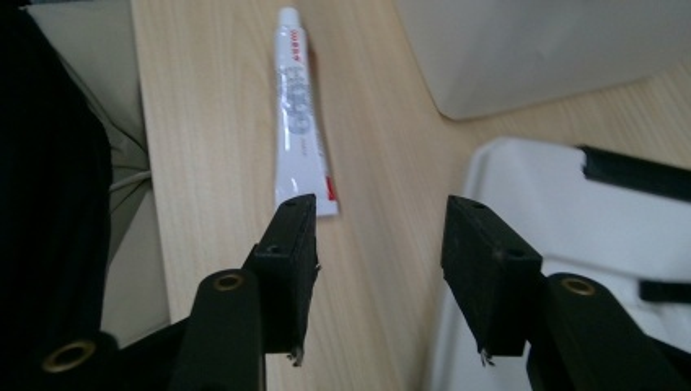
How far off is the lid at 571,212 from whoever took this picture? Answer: About 7.0in from the camera.
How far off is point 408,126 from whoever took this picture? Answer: About 8.7in from the camera.
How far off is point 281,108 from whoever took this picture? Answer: About 8.1in from the camera.
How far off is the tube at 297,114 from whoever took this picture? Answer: About 8.0in from the camera.
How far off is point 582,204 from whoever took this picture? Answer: About 7.1in from the camera.
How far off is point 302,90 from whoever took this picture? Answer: About 8.1in from the camera.
